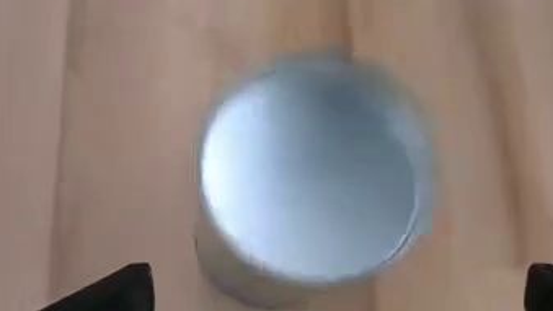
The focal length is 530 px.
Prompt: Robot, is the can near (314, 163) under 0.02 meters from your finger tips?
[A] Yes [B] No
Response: [B]

